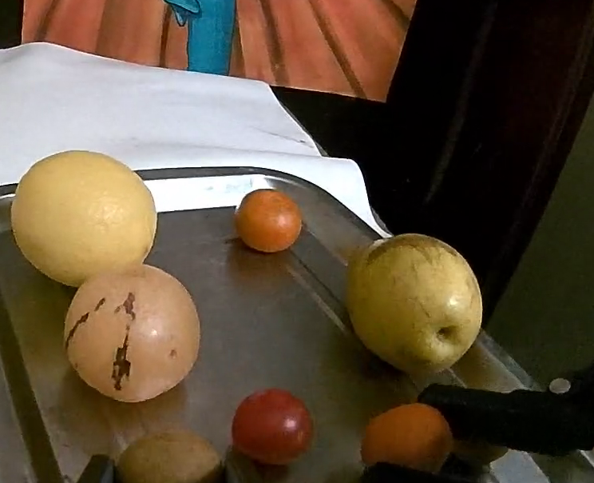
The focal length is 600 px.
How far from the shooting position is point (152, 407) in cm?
18.9

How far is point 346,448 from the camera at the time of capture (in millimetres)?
196

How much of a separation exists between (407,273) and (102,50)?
701 millimetres

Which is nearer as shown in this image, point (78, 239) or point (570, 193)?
point (78, 239)

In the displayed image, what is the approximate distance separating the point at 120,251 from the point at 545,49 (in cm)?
81.6

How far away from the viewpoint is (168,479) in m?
0.141

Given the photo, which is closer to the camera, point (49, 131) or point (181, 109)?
point (49, 131)

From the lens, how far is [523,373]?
0.236m

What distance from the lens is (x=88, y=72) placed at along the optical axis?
49.1 centimetres

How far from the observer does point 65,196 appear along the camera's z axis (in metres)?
0.208

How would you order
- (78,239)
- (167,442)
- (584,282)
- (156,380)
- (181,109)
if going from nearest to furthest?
(167,442) < (156,380) < (78,239) < (181,109) < (584,282)

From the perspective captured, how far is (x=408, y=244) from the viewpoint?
226 mm

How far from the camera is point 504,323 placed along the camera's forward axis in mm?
905

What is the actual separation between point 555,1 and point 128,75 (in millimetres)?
658

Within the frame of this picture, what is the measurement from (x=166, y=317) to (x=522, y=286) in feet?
2.607

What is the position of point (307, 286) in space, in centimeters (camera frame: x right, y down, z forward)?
(0.5, 2.1, 27.7)

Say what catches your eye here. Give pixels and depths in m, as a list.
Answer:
- flat steel tray (291, 325): 0.248 m

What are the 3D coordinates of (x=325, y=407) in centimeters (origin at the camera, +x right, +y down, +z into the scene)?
(1.1, 6.0, 21.1)
